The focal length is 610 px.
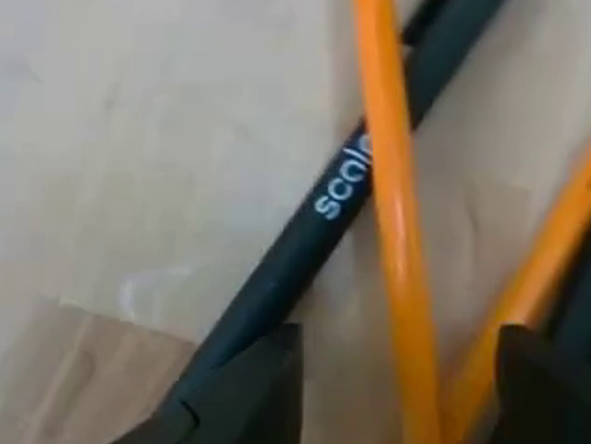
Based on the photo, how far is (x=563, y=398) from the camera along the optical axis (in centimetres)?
7.6

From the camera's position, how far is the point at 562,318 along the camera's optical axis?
0.361ft

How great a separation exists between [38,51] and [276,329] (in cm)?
7.0

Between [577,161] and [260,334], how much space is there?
0.245 feet

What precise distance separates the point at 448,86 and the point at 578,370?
0.064m

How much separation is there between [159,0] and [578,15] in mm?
89

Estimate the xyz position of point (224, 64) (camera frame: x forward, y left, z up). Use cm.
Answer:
(12.2, 1.4, 3.1)

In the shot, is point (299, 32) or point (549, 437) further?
point (299, 32)

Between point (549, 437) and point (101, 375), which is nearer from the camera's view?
point (549, 437)

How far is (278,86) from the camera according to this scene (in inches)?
4.82

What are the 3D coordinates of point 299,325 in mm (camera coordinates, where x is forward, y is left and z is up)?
(105, -1, -18)

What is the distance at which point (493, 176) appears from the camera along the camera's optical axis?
0.391 ft

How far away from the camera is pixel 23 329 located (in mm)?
112

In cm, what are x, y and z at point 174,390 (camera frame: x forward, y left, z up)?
(10.6, 2.1, -2.9)

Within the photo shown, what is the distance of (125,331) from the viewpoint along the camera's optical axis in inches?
4.47

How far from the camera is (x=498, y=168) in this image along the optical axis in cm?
11.9

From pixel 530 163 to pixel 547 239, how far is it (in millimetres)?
17

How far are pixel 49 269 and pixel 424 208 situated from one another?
2.80 inches

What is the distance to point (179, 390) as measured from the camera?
0.104m

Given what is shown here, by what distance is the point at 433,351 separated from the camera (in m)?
0.103
